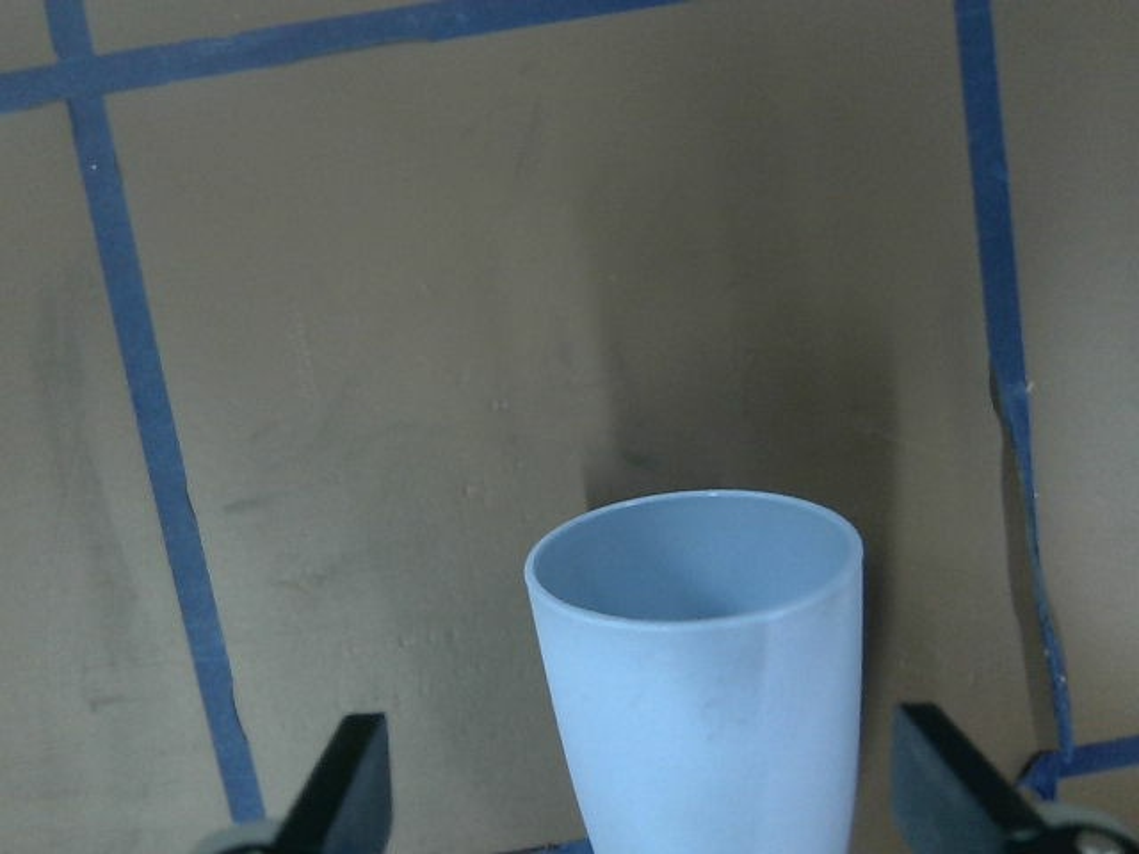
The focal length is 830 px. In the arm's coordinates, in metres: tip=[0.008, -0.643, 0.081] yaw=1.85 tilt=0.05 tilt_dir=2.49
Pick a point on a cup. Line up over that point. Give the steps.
Cup: at (703, 676)
Spot straight below the gripper: (628, 703)
Offset right in the image: about 0.016 m
Offset up in the image: about 0.007 m
Image right, in the arm's axes = (cos(yaw), sin(yaw)) = (cos(1.85), sin(1.85)) = (-0.276, 0.961)
Image up, in the arm's axes = (-sin(yaw), cos(yaw)) = (-0.961, -0.276)
Move = offset right * image right + offset up * image up = 0.016 * (-0.276, 0.961) + 0.007 * (-0.961, -0.276) = (-0.011, 0.013) m
Target = tip + move = (0.008, -0.643) + (-0.011, 0.013) = (-0.003, -0.630) m
Length of the move = sqrt((-0.011)^2 + 0.013^2) = 0.017 m
Lined up already (within 0.02 m)? 0.017 < 0.02, so yes
